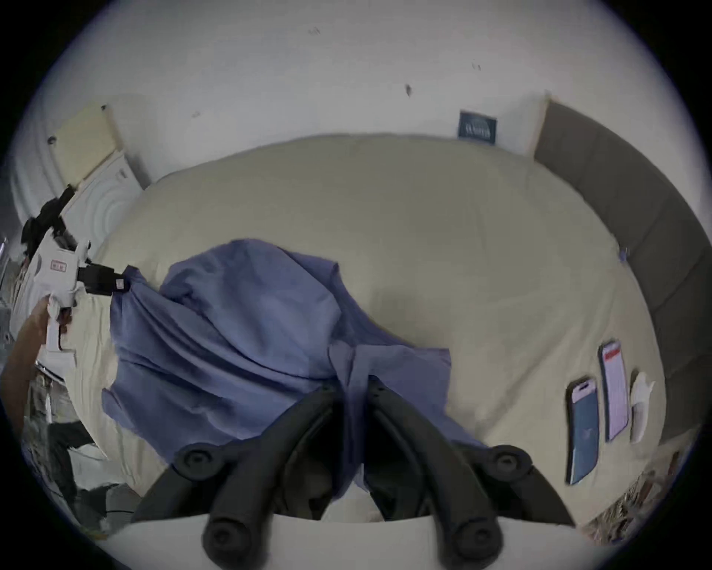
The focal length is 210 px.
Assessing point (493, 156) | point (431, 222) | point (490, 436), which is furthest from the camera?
point (493, 156)

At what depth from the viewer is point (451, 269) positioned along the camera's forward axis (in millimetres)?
275

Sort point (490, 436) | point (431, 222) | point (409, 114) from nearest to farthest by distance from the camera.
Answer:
1. point (490, 436)
2. point (431, 222)
3. point (409, 114)

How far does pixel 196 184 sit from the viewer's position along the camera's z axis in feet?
1.899

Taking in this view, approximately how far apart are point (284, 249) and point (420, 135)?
2.431 feet

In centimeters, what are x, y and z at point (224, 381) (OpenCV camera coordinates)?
(-13.7, 10.0, 17.8)

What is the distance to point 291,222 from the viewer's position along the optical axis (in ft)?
1.171

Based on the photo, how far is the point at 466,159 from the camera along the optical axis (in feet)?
1.691

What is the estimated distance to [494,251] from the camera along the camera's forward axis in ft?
0.947

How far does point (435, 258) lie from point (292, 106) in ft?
2.846

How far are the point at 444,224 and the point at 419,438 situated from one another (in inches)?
13.43

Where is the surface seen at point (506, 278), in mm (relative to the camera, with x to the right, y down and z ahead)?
(221, -10, 260)

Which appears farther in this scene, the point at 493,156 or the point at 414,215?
the point at 493,156

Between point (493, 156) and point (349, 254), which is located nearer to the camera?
point (349, 254)

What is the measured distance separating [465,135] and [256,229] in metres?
0.907

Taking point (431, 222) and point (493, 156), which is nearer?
point (431, 222)

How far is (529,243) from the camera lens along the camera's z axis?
0.293 m

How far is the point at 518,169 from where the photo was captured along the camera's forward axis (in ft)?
1.592

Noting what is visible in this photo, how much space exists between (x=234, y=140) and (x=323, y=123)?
44.3 cm

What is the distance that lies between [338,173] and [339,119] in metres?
0.467

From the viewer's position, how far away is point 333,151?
569 mm

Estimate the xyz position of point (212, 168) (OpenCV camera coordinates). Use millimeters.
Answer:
(-606, -493, 666)

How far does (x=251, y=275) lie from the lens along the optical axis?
9.74 inches
